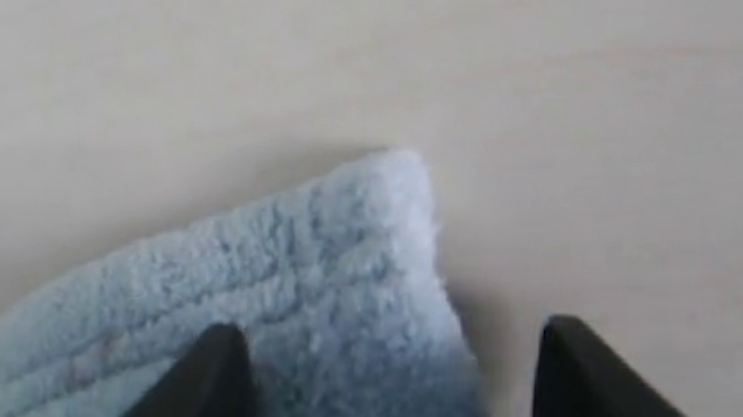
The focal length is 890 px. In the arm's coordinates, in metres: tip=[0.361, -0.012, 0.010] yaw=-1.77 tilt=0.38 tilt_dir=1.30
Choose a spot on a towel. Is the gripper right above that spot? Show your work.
Towel: pixel (345, 296)
Going straight down, the gripper lands at: (396, 379)
Error right in the picture ≈ -0.009 m
Error up in the picture ≈ 0.010 m
Picture right, in the arm's axes = (cos(yaw), sin(yaw)) = (cos(-1.77), sin(-1.77)) = (-0.198, -0.980)
Picture up, in the arm's axes = (-sin(yaw), cos(yaw)) = (0.980, -0.198)
Move = error right · picture right + error up · picture up = -0.009 · (-0.198, -0.980) + 0.010 · (0.980, -0.198) = (0.012, 0.007) m
Goal = tip + move = (0.361, -0.012) + (0.012, 0.007) = (0.373, -0.005) m
Length of the move = √(0.012² + 0.007²) = 0.014 m
Lined up (within 0.02 m)? 0.014 < 0.02, so yes
